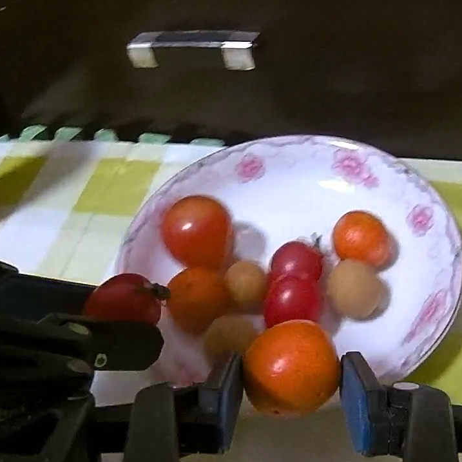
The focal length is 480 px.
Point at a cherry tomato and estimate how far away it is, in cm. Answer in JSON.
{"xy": [196, 226], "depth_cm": 24.6}
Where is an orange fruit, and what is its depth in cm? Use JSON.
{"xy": [289, 368], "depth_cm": 13.2}
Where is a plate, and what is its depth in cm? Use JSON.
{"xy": [282, 189], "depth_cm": 30.2}
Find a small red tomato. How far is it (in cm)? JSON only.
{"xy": [128, 296], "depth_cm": 18.0}
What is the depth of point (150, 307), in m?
0.184
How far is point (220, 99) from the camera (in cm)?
33.1
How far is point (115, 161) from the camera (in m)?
0.353
